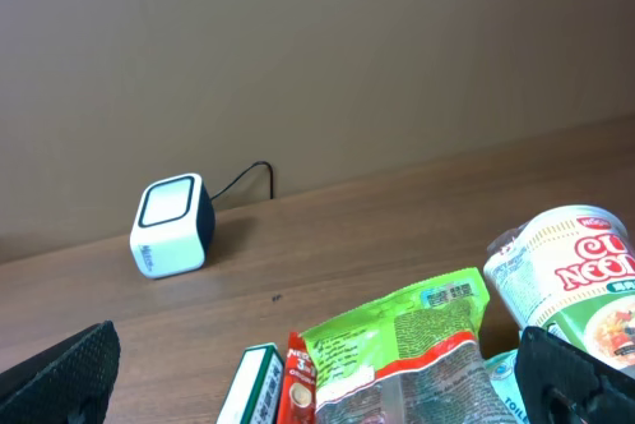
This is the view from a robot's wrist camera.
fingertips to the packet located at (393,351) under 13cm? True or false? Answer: false
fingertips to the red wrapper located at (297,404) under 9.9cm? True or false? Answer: false
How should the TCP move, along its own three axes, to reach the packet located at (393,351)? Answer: 4.9cm right, 13.4cm down, 13.0cm forward
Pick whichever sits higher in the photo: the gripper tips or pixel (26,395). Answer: the gripper tips
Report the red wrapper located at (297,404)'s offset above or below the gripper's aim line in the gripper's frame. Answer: 18.0cm down
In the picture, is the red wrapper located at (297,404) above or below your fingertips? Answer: below
